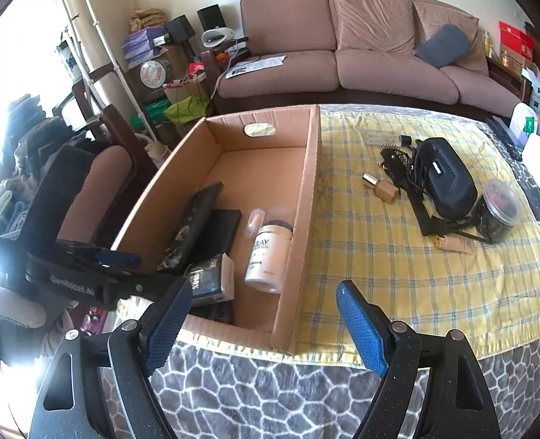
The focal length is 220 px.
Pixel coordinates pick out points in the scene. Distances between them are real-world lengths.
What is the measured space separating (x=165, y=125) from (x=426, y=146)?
60.73 inches

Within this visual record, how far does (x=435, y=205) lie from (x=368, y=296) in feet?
0.587

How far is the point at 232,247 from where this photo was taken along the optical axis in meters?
0.300

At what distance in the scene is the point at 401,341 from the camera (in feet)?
0.202

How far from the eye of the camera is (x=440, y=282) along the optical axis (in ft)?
0.679

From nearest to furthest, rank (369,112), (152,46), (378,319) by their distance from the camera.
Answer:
1. (378,319)
2. (369,112)
3. (152,46)

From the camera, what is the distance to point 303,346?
20.5 cm

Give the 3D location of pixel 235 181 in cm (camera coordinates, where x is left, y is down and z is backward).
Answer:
(6.2, -6.9, -38.9)

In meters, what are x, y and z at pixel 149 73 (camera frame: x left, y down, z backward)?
(0.878, -1.075, -1.190)

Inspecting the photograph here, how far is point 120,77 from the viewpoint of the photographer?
2.545ft

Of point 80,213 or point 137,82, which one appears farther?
point 137,82

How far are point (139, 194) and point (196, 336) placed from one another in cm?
76.5

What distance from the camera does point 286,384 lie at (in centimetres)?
18.4

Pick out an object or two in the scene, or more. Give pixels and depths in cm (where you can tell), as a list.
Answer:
- black pouch (446,176): 24.8 cm
- chair (100,176): 61.0 cm
- dark jar (496,212)
- hairbrush (396,160): 33.1 cm
- brown sofa (360,64): 78.1 cm
- small tan tube (453,243): 21.9 cm

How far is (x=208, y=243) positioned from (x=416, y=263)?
0.280m

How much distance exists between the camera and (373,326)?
0.073 m

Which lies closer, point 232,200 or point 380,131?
point 232,200

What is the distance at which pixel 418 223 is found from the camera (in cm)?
26.2
